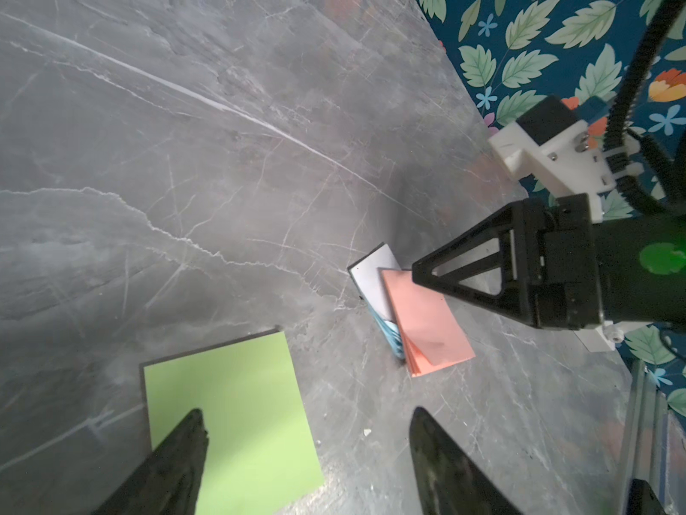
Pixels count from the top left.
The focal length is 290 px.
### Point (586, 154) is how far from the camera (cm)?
20.0 cm

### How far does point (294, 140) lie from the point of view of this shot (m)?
0.235 m

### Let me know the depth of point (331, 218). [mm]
230 mm

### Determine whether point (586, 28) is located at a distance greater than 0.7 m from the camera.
no

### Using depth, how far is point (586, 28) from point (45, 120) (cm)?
63.0 cm

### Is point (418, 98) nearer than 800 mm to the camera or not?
yes

